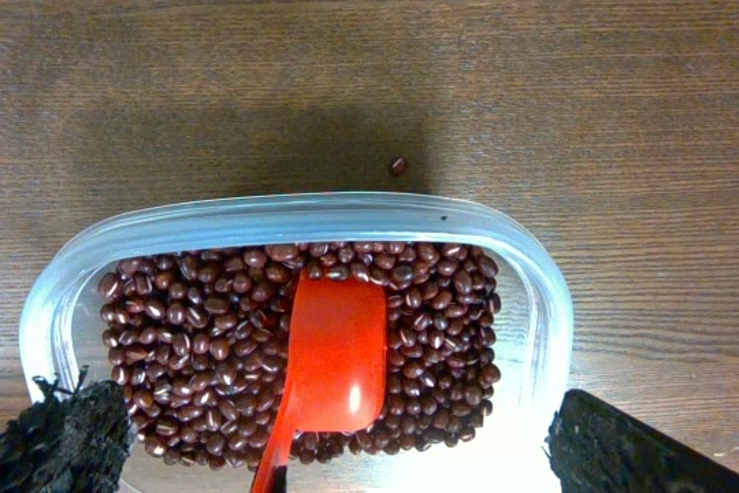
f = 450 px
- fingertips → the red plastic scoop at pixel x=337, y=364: 4.2 centimeters.
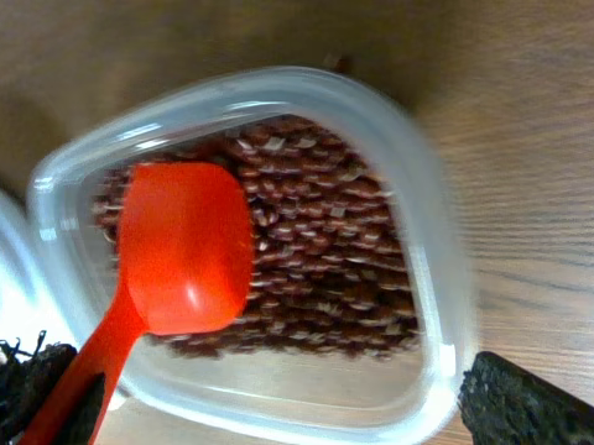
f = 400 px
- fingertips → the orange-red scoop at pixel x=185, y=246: 4.5 centimeters.
